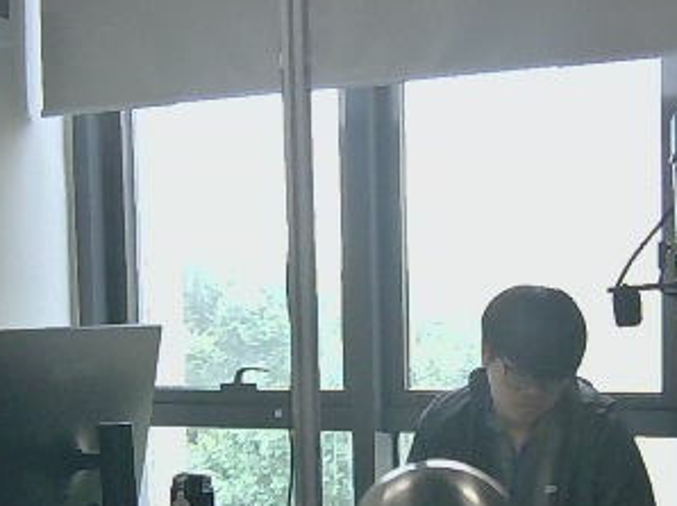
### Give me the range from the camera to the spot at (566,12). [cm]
260.8 cm.

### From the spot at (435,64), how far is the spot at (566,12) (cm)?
34.5 cm.

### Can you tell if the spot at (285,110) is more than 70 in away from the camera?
No.

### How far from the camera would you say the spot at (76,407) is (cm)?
128.6 cm.

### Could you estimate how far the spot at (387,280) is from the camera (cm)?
296.4 cm.

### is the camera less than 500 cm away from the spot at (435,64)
Yes.

